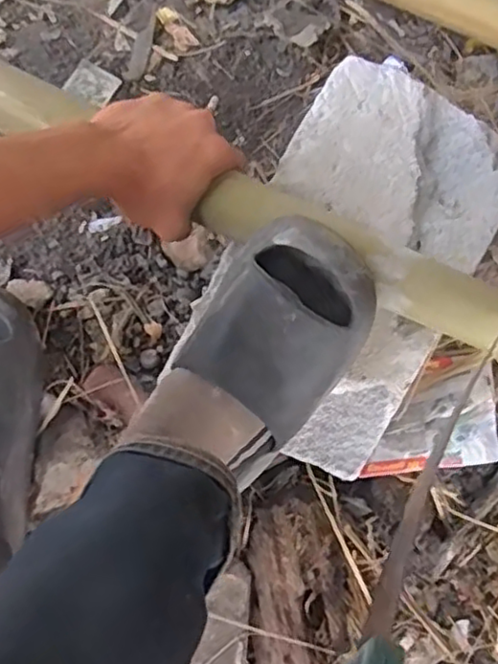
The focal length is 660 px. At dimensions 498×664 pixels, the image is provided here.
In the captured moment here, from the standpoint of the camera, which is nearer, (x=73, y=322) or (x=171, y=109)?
(x=171, y=109)

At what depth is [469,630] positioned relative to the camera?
23.92 inches

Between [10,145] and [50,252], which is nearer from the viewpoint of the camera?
[10,145]

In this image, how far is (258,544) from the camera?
2.049ft

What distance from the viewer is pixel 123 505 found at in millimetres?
332

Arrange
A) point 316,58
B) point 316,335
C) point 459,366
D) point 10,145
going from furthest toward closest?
point 316,58, point 459,366, point 316,335, point 10,145

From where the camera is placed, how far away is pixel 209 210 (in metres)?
0.523

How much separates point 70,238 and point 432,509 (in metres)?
0.447

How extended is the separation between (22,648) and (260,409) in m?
0.281

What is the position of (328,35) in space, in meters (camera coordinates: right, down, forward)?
(0.084, -0.307, 0.676)

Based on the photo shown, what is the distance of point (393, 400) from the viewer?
1.800 ft

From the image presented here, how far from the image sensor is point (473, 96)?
64.9 centimetres

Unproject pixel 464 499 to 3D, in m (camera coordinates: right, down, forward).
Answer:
(0.208, 0.162, 0.613)

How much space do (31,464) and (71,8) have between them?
0.471m

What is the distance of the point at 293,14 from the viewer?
0.691m

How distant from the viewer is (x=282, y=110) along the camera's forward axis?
68.8 cm

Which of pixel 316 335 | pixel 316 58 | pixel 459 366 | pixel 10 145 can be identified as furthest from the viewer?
pixel 316 58

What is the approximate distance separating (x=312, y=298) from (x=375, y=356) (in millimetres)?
93

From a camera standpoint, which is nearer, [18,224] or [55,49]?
[18,224]

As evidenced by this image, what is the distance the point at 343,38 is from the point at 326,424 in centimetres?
42.0

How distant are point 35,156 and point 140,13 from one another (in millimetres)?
364

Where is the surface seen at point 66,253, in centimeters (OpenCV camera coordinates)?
(-18.1, -8.0, 68.3)

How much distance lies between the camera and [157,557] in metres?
0.313
